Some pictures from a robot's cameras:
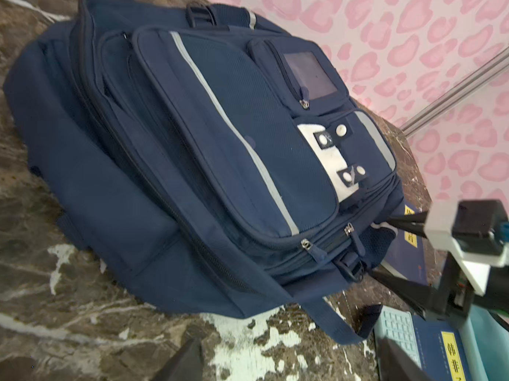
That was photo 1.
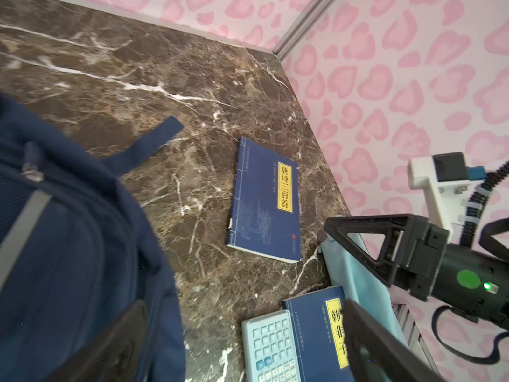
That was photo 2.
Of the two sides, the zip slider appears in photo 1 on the right.
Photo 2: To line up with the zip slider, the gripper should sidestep left.
